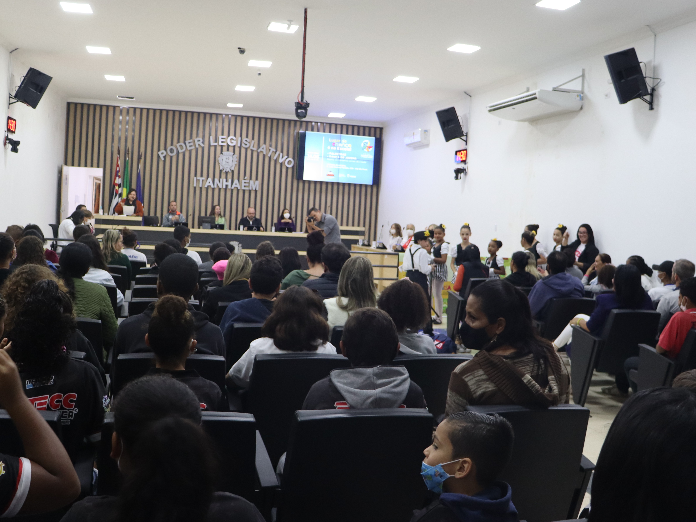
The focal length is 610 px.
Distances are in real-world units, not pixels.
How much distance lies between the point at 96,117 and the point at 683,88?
11606 millimetres

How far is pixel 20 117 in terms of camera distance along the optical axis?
32.1ft

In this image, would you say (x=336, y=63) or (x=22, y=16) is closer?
(x=22, y=16)

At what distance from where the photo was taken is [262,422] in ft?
8.34

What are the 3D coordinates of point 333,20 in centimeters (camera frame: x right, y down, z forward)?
(-16, -275, 692)

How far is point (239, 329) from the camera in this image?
123 inches

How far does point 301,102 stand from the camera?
7409 millimetres

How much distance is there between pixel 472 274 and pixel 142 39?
5327mm

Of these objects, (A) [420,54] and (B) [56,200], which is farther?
(B) [56,200]

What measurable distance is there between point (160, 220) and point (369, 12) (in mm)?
8254

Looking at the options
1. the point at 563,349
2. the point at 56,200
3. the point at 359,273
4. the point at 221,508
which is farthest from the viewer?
the point at 56,200

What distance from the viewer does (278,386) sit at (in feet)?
8.31

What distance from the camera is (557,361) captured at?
221 centimetres

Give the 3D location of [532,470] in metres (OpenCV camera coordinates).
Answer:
(0.62, 0.70, 2.05)

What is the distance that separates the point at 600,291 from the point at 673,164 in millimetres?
1968

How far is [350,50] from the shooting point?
8199 millimetres

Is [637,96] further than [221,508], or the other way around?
[637,96]

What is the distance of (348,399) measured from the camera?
202 centimetres

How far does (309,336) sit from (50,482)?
1606mm

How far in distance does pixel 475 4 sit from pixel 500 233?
4451 millimetres

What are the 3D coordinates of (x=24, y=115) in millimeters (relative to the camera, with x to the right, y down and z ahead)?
(-5381, -2429, 10016)

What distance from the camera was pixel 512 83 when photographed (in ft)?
31.6

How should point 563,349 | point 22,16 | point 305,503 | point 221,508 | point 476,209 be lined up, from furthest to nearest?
point 476,209 → point 22,16 → point 563,349 → point 305,503 → point 221,508
